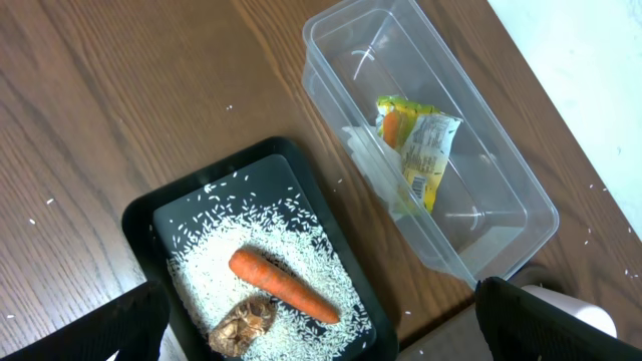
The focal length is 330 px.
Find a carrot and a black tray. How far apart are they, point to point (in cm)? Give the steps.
Carrot: pixel (251, 267), depth ≈ 33.2 cm
Black tray: pixel (150, 250), depth ≈ 33.5 cm
Gap in the image plane ≈ 10.6 cm
Depth gap = 33.5 - 33.2 = 0.3 cm
Distance = sqrt(gap in the image plane^2 + depth gap^2) = sqrt(10.6^2 + 0.3^2) = 10.6 cm
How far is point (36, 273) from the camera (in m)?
0.317
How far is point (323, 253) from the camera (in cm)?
37.7
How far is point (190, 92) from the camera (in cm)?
37.7
